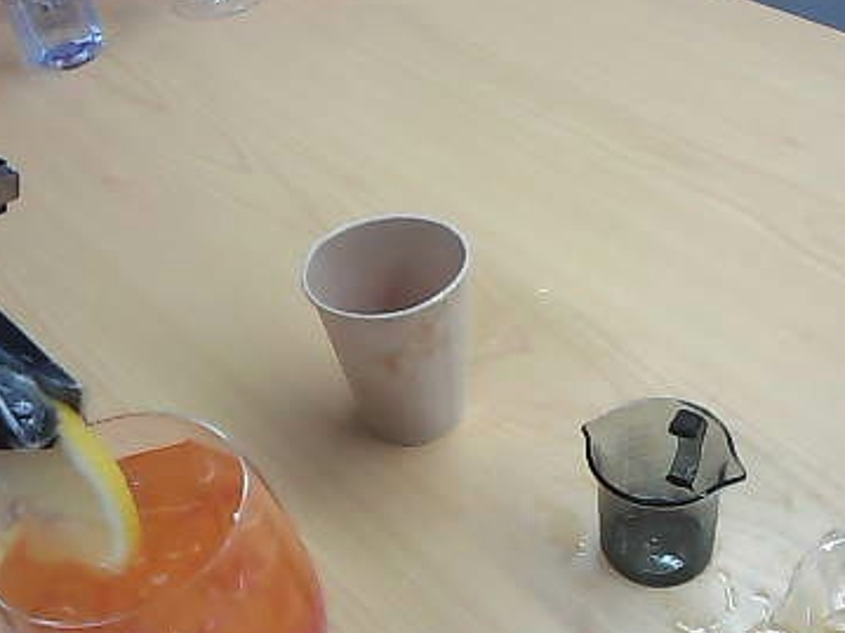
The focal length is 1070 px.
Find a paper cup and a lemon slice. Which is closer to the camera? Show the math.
Paper cup: pixel (382, 278), depth ≈ 51.3 cm
Lemon slice: pixel (69, 485), depth ≈ 24.9 cm
Comparison: 24.9 < 51.3
Closer to the camera: lemon slice
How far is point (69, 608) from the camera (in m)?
0.247
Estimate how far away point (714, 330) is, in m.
0.564
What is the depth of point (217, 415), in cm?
55.6
